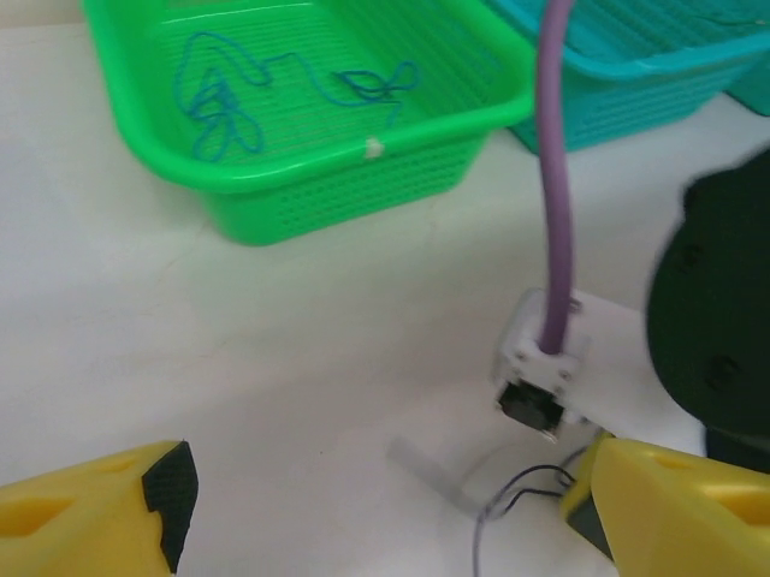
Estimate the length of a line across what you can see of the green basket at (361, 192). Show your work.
Actual size ≈ 22.3 cm
Edges: (116, 122), (519, 122)
Size in pixels = 519 - 116 = 403 px
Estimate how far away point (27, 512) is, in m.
0.071
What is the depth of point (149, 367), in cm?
26.7
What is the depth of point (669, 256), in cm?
10.6
